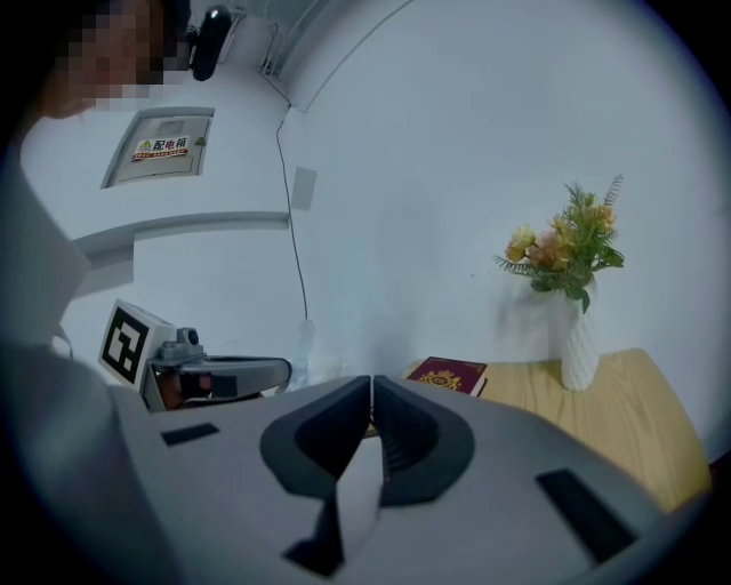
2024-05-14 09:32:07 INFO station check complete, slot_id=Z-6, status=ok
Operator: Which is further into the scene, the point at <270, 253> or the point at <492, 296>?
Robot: the point at <270, 253>
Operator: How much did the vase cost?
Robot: The photo can't show what the vase cost.
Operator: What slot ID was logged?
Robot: The logged slot ID is Z-6.
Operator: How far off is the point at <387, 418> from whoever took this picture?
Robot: 3.3 in
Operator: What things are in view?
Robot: Flowers, a vase, a book, a wooden table, grippers, a marker cube, a wall panel with a sign, a cable and part of a person.
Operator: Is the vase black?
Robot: No, the vase is white.
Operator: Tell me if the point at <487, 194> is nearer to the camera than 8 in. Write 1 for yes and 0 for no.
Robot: 0
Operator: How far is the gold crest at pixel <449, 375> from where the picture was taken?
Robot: 12.8 in
